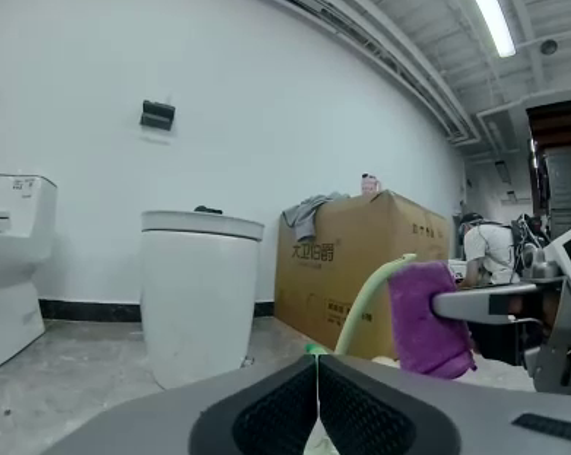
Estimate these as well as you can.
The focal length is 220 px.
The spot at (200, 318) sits 0.47 meters from the camera.
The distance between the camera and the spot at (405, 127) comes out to 2.28 meters.
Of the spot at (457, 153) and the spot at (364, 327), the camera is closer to the spot at (364, 327).
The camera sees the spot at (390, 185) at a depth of 2.02 meters.
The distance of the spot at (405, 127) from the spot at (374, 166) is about 0.93 meters.
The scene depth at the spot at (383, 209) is 0.73 meters.
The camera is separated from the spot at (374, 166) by 1.91 meters.
